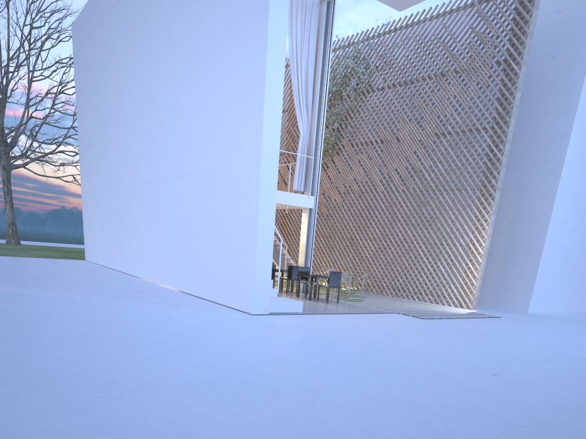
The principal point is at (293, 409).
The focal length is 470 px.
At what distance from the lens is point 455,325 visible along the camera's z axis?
531 centimetres

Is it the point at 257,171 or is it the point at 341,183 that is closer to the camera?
the point at 257,171

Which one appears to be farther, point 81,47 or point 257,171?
point 81,47

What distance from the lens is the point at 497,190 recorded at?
665 cm

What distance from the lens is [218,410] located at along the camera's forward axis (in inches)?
80.6

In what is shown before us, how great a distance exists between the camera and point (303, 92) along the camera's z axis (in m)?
6.38

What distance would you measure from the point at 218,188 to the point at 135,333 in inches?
96.0

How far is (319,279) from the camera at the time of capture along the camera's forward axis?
31.2 ft

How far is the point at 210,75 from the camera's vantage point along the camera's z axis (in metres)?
4.89

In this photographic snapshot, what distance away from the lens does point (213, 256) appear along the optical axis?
5335mm

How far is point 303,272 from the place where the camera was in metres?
6.77

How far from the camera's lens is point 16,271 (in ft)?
23.1

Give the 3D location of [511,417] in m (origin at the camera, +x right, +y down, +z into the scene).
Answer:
(1.06, 0.04, 2.29)

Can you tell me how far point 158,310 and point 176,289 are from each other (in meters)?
1.94

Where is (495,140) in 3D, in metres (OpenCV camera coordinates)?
(2.82, -3.73, 6.56)

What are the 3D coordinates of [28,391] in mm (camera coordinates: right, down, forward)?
(-1160, -74, 2069)

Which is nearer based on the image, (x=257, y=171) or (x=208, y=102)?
(x=257, y=171)

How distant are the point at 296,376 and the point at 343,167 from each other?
7239 millimetres

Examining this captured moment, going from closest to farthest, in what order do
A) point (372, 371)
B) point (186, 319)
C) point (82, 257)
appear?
1. point (372, 371)
2. point (186, 319)
3. point (82, 257)

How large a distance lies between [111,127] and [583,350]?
311 inches

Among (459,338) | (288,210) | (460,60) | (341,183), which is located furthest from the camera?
(288,210)

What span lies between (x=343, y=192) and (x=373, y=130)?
43.1 inches

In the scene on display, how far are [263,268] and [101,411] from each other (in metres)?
3.13
